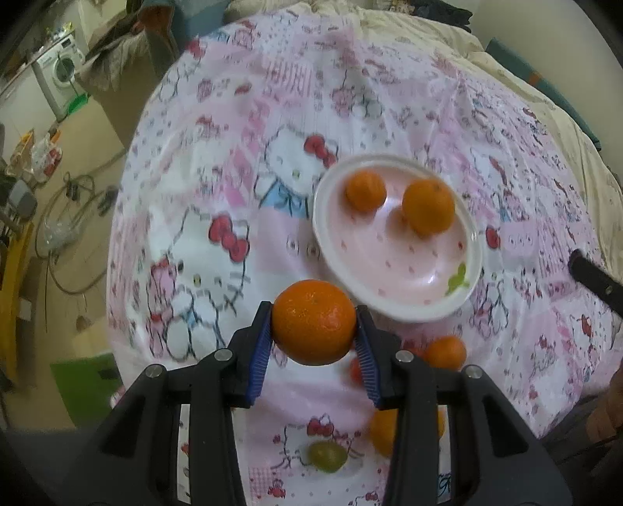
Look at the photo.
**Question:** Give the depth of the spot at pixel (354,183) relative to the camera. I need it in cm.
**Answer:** roughly 23.7 centimeters

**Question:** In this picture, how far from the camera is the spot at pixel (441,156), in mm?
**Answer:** roughly 310 millimeters

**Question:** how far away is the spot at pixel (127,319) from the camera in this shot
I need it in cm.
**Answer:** roughly 17.2 centimeters

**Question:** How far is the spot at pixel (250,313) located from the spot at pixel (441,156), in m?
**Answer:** roughly 0.339 meters

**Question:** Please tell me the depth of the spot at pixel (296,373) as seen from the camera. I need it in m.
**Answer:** roughly 0.177 meters

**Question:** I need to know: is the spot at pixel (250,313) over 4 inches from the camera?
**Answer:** yes

